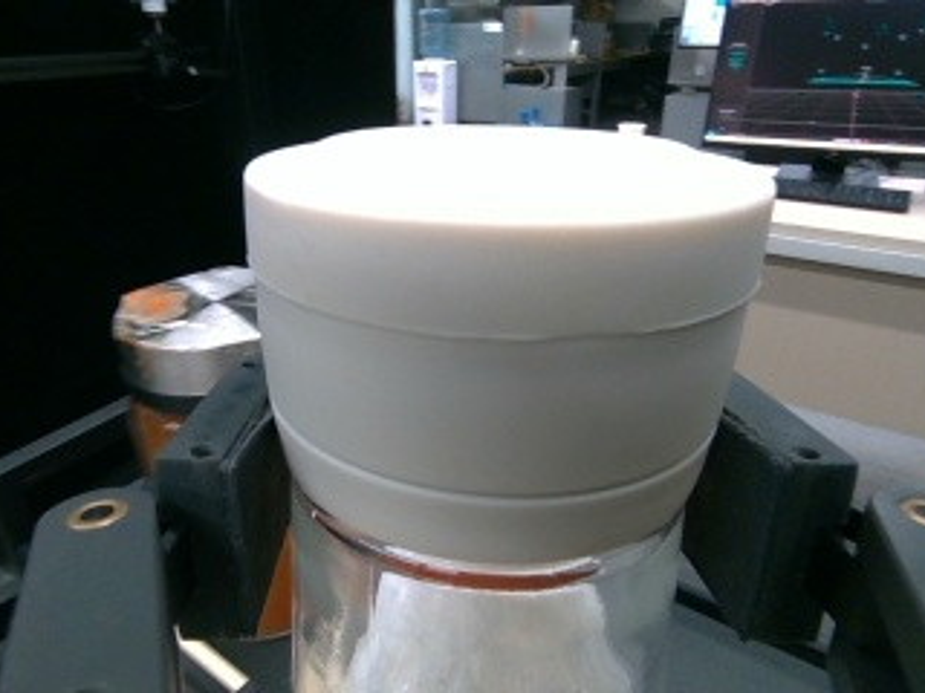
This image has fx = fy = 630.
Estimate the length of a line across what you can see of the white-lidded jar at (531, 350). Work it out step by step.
True size: about 5.4 cm
Opposite edges: (264, 350), (735, 350)
Size in pixels = 735 - 264 = 471 px
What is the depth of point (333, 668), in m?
0.084
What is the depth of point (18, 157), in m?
1.137
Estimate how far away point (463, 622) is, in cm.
7.4
